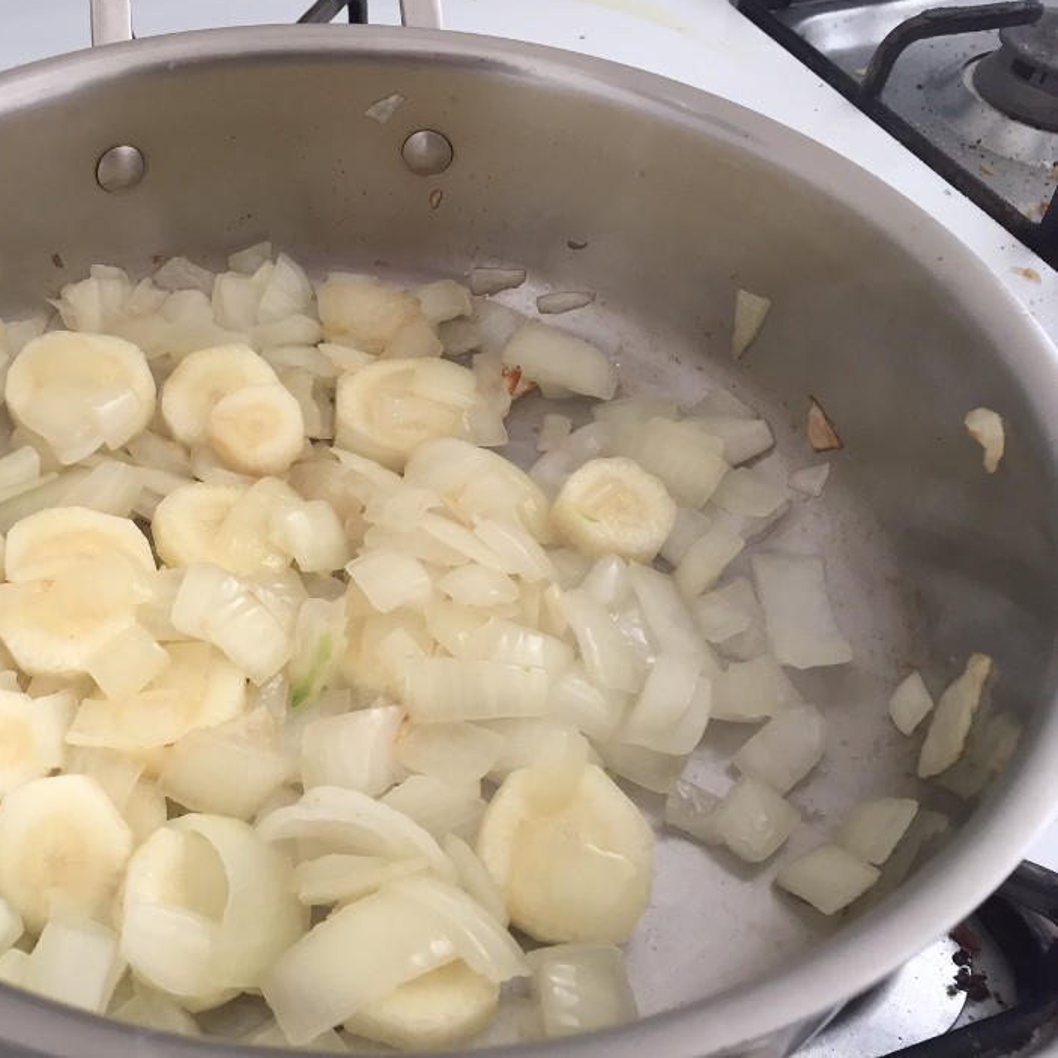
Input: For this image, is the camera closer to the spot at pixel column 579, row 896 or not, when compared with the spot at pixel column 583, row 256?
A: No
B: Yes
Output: B
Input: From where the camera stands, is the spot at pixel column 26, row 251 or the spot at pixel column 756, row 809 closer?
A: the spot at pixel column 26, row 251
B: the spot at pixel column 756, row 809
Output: B
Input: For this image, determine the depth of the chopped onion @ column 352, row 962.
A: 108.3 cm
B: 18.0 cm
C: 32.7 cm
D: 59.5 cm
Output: C
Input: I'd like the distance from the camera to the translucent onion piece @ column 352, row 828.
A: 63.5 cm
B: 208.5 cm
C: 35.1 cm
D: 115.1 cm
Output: C
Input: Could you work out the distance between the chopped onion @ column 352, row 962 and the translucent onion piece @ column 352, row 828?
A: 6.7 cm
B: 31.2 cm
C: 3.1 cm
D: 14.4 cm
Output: C
